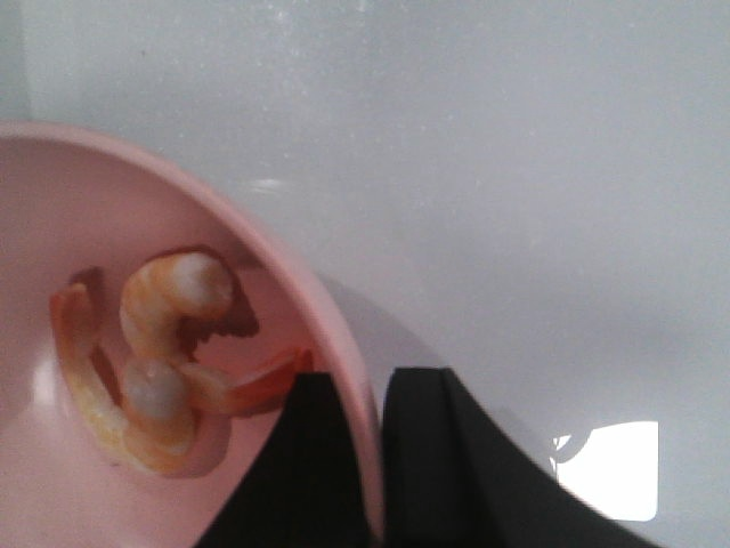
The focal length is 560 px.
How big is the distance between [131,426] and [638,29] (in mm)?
162

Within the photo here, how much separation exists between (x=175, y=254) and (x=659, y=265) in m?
0.12

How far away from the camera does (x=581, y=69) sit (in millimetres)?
141

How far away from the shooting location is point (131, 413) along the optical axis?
146 mm

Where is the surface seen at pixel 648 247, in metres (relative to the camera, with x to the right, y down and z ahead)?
(0.071, -0.003, 0.140)

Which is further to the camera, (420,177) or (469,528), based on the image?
(420,177)

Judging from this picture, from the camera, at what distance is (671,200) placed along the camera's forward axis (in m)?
0.14

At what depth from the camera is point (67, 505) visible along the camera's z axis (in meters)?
0.15

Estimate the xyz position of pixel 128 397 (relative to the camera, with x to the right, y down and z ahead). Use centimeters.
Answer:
(-6.0, 3.5, 14.5)

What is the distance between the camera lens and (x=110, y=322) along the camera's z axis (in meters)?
0.15

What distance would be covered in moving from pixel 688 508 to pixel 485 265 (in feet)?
0.26

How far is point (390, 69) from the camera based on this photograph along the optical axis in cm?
14.9

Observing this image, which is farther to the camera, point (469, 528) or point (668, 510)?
point (668, 510)

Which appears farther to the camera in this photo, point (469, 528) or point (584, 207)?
point (584, 207)

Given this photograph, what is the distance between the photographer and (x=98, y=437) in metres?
0.15

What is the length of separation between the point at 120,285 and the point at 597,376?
0.12 meters

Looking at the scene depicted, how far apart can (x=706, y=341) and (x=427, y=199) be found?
0.252 ft

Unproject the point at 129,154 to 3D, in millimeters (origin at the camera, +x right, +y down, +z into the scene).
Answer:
(-51, -23, 124)

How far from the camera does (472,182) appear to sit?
147 millimetres

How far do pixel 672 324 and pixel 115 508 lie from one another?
0.491 ft

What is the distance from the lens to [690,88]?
0.448ft
